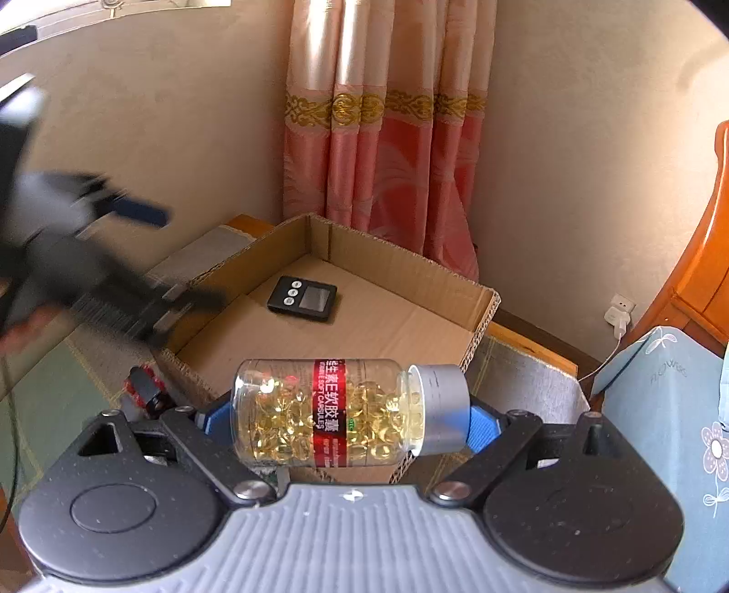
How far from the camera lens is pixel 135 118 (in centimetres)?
31.0

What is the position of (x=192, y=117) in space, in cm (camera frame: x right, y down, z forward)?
(-22.5, -27.4, 38.3)

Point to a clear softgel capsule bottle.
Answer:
(337, 413)

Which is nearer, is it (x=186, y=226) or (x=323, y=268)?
(x=323, y=268)

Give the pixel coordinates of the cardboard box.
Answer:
(479, 310)

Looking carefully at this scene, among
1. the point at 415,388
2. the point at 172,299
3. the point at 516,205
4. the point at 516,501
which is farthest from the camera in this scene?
the point at 516,205

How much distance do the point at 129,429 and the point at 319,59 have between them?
51.1 centimetres

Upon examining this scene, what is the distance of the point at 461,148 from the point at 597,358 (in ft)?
2.904

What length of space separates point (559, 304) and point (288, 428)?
115.6cm

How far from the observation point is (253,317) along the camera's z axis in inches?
14.22

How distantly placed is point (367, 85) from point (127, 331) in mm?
480

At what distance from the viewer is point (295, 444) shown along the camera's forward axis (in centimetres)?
10.3

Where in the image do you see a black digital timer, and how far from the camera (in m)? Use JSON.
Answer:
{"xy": [302, 299], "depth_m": 0.376}

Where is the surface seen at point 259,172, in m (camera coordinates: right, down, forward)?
(-0.165, -0.251, 0.555)

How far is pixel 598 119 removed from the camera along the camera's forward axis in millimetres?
615

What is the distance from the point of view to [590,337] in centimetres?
98.2

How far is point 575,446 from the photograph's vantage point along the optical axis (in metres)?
0.064

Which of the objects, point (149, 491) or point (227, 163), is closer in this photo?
point (149, 491)

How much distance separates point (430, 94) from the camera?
51.2 cm

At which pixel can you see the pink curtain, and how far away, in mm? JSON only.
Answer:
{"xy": [387, 151], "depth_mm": 639}

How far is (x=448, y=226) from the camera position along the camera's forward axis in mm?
852
